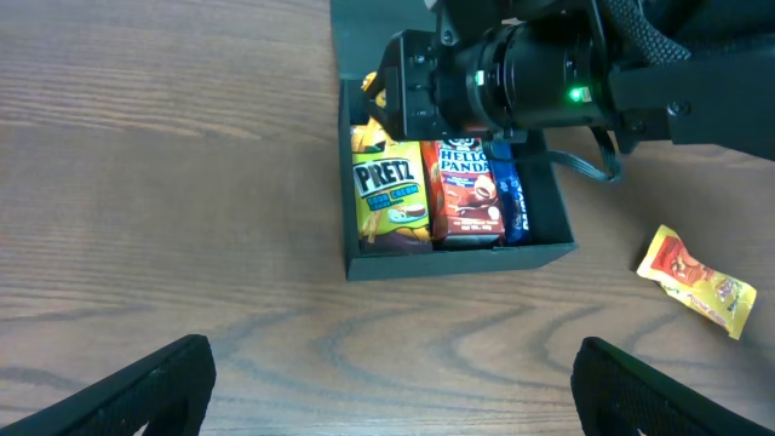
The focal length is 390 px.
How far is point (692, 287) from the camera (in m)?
0.413
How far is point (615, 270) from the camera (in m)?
0.431
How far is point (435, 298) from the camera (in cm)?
39.0
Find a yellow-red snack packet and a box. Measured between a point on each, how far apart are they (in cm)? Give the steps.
Yellow-red snack packet: pixel (711, 292), depth ≈ 41.2 cm
Box: pixel (367, 19), depth ≈ 51.5 cm
Gap across the image ≈ 50.3 cm
Depth gap = 51.5 - 41.2 = 10.3 cm
Distance = √(gap across the image² + depth gap²) = √(50.3² + 10.3²) = 51.3 cm
